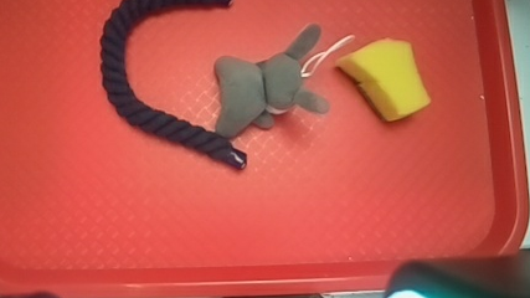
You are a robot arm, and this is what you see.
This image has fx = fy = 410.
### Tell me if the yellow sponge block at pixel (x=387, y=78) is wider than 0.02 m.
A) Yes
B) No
A

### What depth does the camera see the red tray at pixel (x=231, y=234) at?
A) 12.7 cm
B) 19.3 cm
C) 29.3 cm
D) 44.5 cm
C

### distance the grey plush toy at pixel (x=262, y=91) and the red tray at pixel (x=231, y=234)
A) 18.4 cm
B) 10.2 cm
B

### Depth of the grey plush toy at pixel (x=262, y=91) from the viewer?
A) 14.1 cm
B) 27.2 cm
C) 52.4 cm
B

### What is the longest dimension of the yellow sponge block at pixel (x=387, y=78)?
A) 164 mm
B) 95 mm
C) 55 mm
C

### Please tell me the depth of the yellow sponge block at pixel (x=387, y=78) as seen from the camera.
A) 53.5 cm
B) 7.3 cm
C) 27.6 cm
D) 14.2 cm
C

